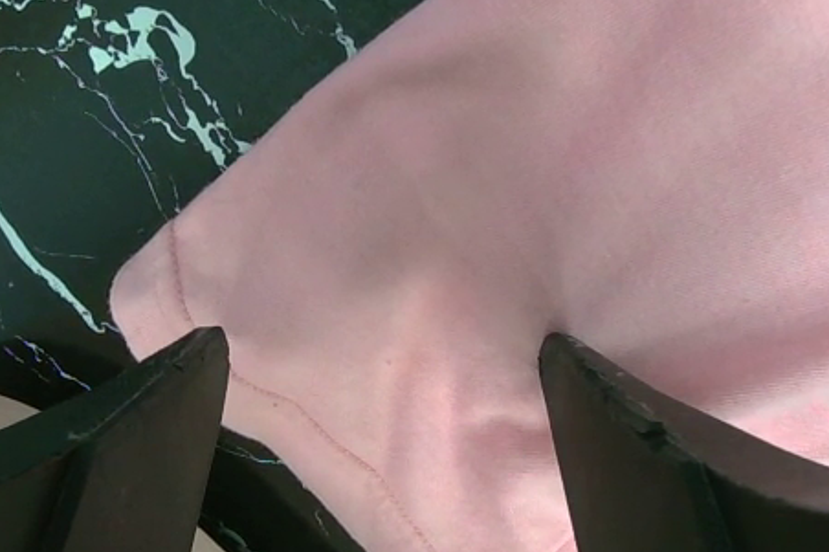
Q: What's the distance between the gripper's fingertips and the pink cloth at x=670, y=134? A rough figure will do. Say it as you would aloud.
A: seven centimetres
